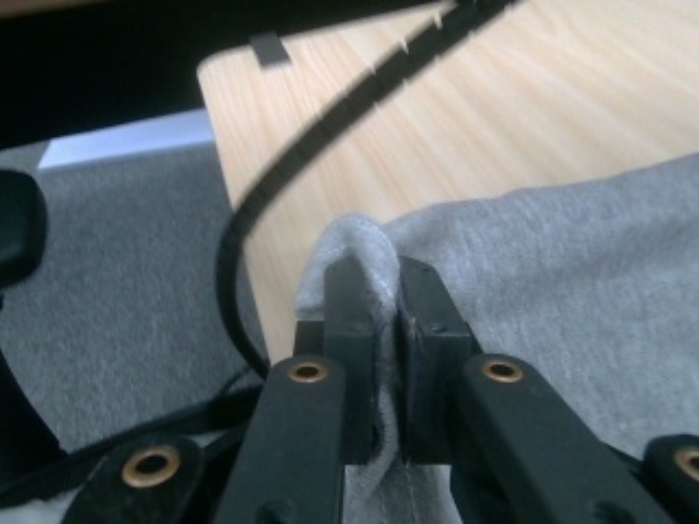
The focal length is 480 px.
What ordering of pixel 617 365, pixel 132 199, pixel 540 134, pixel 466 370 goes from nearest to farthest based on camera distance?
pixel 466 370
pixel 617 365
pixel 540 134
pixel 132 199

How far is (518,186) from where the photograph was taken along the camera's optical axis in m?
0.228

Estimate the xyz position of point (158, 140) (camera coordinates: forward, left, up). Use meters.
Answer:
(1.306, 0.535, 0.339)

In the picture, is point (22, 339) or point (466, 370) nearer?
point (466, 370)

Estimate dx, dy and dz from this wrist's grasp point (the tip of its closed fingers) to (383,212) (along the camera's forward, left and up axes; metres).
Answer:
(0.110, -0.011, 0.029)

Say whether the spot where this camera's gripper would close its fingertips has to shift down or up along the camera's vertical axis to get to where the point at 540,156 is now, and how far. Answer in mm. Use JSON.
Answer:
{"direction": "up", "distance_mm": 60}

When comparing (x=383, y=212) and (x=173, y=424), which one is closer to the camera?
(x=383, y=212)

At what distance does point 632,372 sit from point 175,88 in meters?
1.186

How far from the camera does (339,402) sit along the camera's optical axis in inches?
2.60

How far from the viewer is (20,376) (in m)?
0.894

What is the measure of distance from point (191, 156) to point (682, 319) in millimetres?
1290

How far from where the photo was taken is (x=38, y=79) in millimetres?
1035

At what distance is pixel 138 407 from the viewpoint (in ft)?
2.754

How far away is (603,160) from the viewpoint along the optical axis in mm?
236

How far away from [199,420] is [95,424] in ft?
2.059

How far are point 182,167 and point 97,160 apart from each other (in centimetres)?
24.9

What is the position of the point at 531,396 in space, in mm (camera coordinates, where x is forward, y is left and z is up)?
(67, -25, -19)

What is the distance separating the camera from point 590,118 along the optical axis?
0.848 feet

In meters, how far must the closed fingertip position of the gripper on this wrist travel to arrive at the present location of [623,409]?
0.108

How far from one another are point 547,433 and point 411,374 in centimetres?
2.7

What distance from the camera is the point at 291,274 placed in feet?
0.665

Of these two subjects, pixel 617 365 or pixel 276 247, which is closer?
pixel 617 365

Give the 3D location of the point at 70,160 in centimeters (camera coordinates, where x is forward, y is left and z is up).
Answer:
(127.6, 76.9, 28.1)

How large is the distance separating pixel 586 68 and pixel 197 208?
1.014m

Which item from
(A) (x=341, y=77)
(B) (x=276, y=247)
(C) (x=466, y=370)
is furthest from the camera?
(A) (x=341, y=77)

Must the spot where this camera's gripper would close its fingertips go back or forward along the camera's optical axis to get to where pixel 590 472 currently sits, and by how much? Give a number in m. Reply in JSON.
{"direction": "back", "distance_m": 0.059}

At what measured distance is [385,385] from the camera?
91mm
